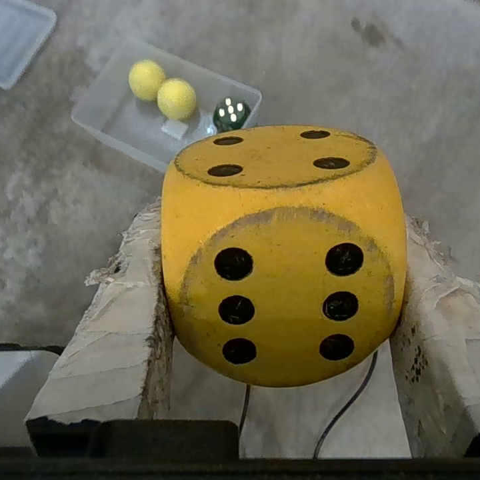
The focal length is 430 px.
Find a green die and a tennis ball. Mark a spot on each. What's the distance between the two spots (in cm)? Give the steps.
Green die: pixel (231, 112), depth ≈ 70.9 cm
Tennis ball: pixel (145, 72), depth ≈ 72.9 cm
Offset across the image ≈ 16.4 cm
Depth offset = 72.9 - 70.9 = 2.0 cm
Straight-line distance = √(offset across the image² + depth offset²) = √(16.4² + 2.0²) = 16.5 cm
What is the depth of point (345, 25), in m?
0.798
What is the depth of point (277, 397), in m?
0.644
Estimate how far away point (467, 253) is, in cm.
67.4
